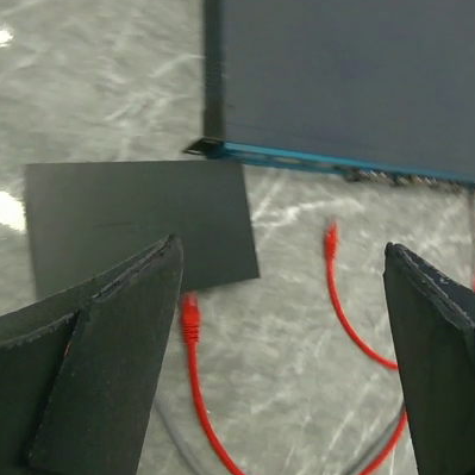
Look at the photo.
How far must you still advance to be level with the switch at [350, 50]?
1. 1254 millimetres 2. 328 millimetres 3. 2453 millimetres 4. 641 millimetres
2. 328 millimetres
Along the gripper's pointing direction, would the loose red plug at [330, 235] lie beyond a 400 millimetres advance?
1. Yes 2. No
2. No
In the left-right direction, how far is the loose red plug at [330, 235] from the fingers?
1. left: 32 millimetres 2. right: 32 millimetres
2. right: 32 millimetres
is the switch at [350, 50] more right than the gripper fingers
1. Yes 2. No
1. Yes
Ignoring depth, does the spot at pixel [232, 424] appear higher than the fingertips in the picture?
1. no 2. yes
1. no
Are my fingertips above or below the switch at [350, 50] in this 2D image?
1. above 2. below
2. below
